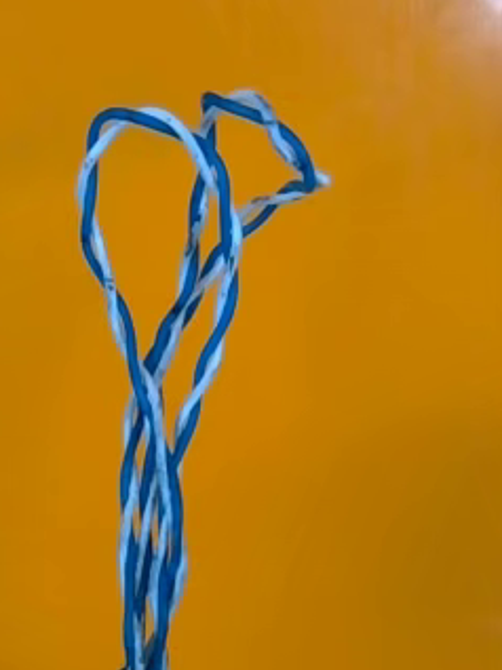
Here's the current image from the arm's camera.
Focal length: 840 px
- point x=93, y=64 camera range: 14 cm
- depth to point x=174, y=184: 15 cm
- range point x=425, y=597 to point x=317, y=304: 6 cm
- estimated depth of point x=273, y=384: 15 cm
